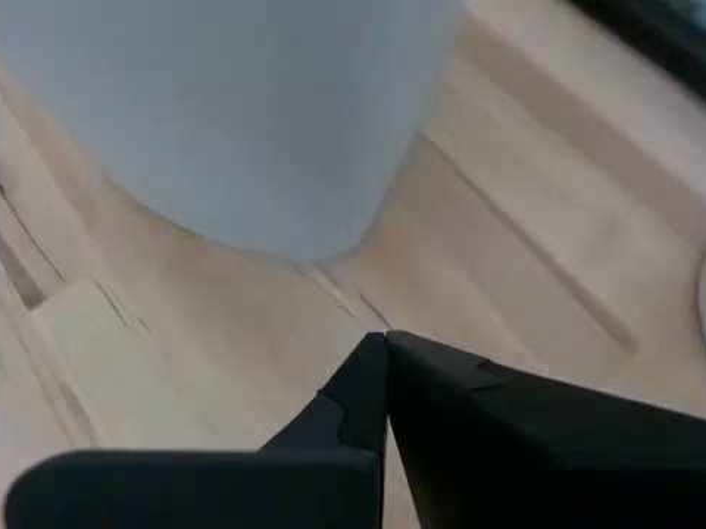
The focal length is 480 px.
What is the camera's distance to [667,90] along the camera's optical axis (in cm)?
27.8

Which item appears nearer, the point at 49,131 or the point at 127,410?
the point at 127,410

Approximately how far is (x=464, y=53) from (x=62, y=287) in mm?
261

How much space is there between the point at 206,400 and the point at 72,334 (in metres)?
0.075

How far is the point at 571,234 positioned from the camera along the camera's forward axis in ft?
0.801

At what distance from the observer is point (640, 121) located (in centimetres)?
27.0

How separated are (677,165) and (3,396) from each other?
1.174 ft

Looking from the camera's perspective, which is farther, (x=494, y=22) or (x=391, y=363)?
(x=494, y=22)

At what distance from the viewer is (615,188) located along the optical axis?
0.254 m

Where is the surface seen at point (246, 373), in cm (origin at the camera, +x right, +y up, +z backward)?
(-4.9, -5.1, -21.7)

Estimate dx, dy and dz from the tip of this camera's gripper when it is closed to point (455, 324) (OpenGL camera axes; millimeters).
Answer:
(41, -9, -118)

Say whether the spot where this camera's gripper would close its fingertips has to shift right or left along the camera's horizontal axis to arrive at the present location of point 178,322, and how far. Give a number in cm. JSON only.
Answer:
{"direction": "left", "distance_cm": 9.1}

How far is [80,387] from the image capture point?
0.214m

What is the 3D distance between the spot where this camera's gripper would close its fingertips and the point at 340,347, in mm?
115

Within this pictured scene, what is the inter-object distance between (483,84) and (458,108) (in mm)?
23

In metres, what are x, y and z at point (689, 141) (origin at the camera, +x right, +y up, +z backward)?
(0.184, 0.067, -0.265)

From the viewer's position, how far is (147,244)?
9.50 inches

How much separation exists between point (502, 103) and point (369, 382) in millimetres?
242

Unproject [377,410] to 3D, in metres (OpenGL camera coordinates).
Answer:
(0.003, -0.022, -0.070)

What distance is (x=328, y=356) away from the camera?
0.221 meters

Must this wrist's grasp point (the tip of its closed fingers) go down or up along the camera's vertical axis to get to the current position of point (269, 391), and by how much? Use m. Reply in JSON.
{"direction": "down", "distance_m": 0.039}

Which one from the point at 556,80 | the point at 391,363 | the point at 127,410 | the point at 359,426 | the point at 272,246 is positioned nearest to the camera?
the point at 359,426

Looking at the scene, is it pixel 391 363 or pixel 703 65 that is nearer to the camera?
pixel 391 363

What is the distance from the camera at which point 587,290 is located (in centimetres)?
23.3

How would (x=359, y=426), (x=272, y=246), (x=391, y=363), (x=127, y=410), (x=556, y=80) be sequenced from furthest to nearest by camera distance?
1. (x=556, y=80)
2. (x=272, y=246)
3. (x=127, y=410)
4. (x=391, y=363)
5. (x=359, y=426)

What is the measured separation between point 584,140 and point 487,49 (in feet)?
0.268

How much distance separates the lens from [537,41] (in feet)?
0.961
